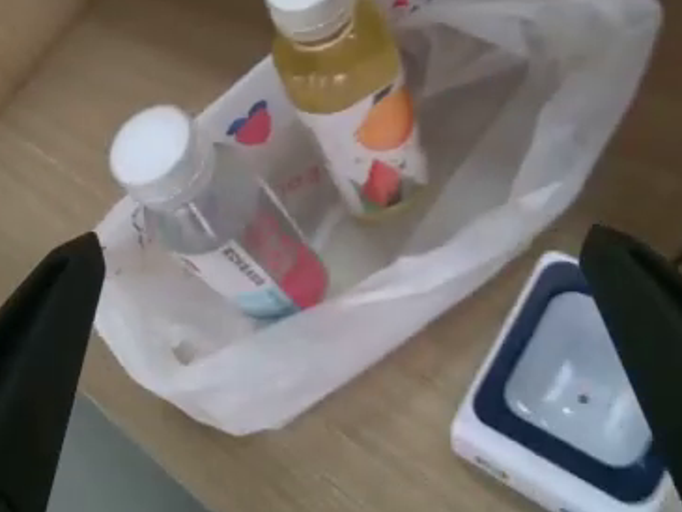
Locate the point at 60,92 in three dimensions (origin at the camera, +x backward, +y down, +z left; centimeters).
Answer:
(-58.0, -15.9, 27.3)

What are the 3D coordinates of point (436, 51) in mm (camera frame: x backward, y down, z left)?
(-428, -139, -64)

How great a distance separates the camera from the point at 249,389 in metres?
0.320

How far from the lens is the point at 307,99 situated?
314mm

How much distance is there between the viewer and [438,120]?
0.436 meters

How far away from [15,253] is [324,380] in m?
0.324

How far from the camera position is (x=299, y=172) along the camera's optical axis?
442 millimetres

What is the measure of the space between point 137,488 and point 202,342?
971 mm

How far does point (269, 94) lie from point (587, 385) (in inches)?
9.43

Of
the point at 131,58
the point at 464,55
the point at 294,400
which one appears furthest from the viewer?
the point at 131,58

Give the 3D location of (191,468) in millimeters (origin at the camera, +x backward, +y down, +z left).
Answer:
(-382, 137, 97)

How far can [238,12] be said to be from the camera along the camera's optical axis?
0.559 m

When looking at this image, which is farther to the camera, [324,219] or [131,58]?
[131,58]

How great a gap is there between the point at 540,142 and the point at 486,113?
0.082 m

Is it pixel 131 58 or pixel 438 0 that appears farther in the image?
pixel 131 58

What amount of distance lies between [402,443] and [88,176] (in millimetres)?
353

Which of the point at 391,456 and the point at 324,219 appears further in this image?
the point at 324,219

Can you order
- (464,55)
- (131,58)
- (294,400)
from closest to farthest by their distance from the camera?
(294,400)
(464,55)
(131,58)

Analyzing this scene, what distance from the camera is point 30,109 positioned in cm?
58.2

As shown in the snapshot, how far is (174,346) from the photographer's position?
33.0cm

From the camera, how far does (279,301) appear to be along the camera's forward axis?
1.064ft

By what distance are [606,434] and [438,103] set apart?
25.4 centimetres

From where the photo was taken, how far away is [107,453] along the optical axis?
1.208 m
